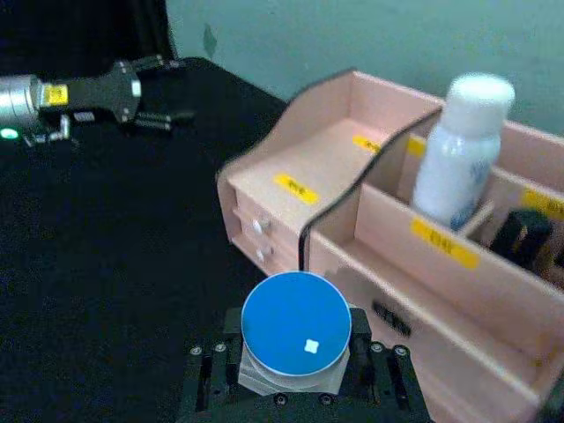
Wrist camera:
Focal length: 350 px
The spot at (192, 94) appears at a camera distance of 67.8 cm.
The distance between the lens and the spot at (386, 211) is 26.6 cm.
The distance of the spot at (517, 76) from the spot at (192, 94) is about 54.1 cm.
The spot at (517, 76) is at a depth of 32.1 cm.
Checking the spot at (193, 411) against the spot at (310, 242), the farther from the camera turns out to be the spot at (310, 242).
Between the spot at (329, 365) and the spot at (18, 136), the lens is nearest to the spot at (329, 365).
